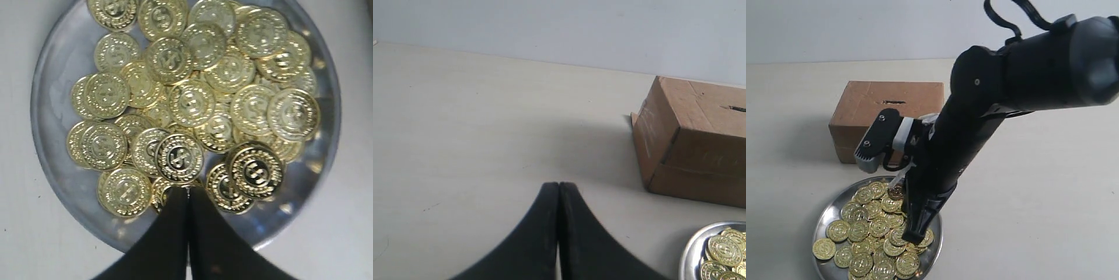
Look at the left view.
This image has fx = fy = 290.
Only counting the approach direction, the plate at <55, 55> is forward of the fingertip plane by 0.108 m.
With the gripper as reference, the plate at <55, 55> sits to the left.
